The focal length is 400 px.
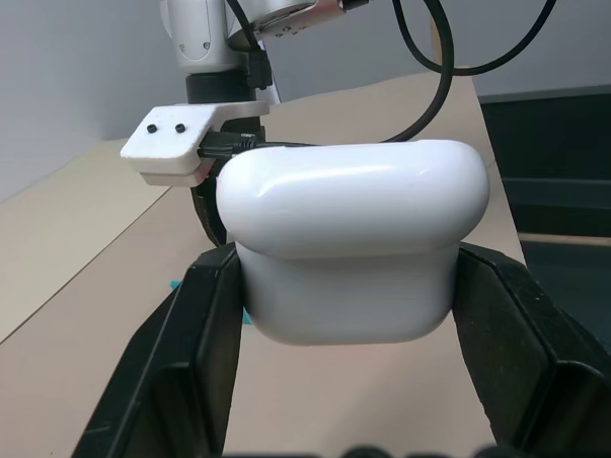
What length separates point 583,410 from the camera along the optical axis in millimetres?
59

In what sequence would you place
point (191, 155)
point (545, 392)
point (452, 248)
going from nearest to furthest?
point (545, 392)
point (452, 248)
point (191, 155)

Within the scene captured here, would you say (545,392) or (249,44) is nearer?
(545,392)

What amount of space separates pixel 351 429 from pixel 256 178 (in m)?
0.140

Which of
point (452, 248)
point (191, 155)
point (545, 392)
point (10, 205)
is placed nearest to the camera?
point (545, 392)

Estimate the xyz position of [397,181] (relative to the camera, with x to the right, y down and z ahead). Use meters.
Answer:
(0.016, -0.008, 0.071)

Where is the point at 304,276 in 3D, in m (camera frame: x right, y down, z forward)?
(0.000, 0.010, 0.084)

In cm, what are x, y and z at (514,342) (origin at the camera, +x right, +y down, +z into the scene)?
(3.5, 1.9, 6.6)

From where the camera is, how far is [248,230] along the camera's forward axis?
73mm

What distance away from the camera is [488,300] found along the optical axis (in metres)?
0.076

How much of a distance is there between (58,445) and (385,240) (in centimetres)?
22.8

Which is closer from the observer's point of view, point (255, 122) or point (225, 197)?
point (225, 197)

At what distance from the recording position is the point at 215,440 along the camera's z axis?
6.8 centimetres

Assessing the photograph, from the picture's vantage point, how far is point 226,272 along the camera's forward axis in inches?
3.20

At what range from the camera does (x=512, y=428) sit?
67mm

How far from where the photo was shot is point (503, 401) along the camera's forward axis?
0.227 feet

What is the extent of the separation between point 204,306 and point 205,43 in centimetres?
23.5

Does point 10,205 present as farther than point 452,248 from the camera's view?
Yes

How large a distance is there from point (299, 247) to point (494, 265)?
3.9 centimetres

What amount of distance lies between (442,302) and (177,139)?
177mm

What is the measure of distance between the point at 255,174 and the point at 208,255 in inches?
0.98

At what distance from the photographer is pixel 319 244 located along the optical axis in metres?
0.074

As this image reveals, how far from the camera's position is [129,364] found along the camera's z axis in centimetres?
6.2
